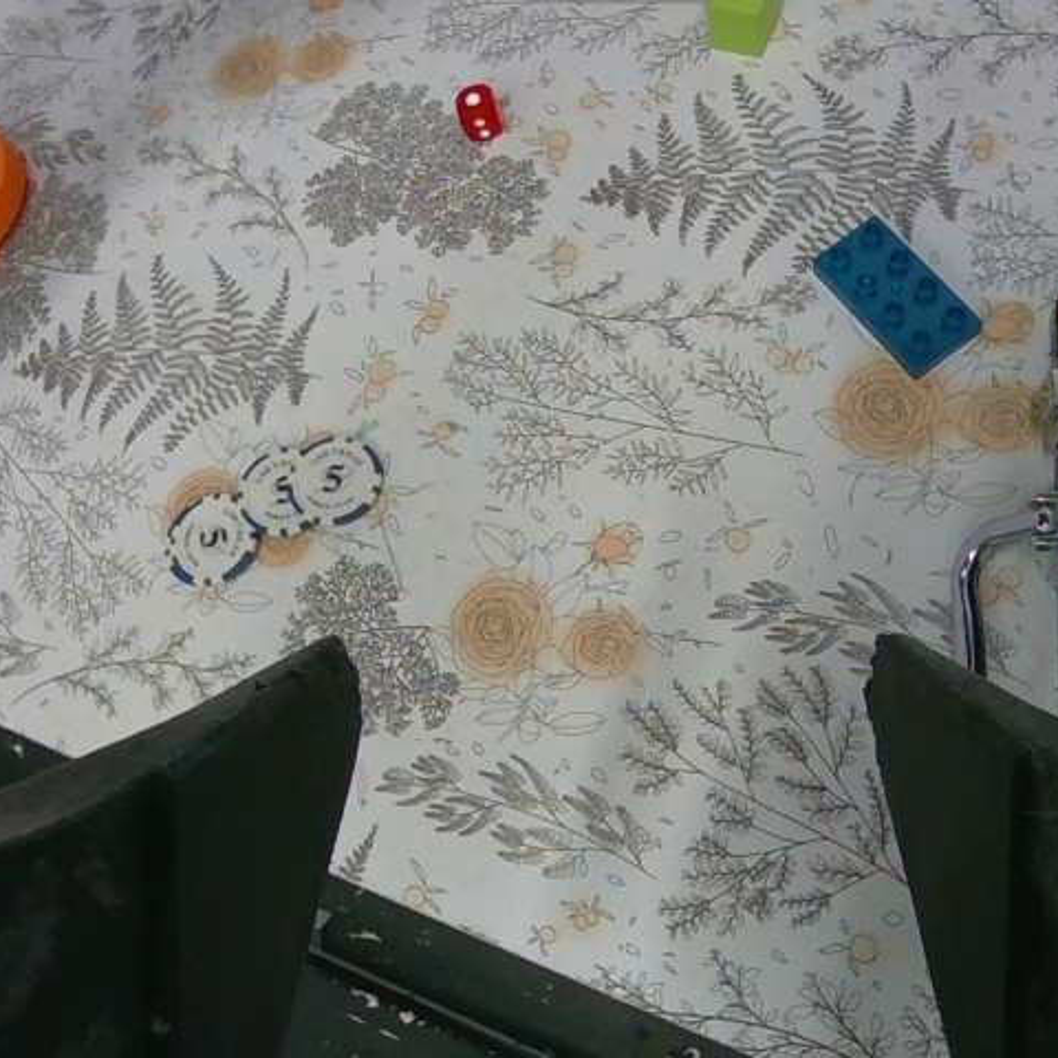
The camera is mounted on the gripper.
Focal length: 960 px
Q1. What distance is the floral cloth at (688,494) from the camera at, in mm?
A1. 372 mm

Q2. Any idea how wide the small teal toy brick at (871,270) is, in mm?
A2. 34 mm

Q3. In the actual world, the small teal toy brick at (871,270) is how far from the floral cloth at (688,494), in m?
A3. 0.114 m

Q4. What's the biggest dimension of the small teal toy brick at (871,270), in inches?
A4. 2.5 in

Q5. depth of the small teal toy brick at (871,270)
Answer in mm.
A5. 374 mm

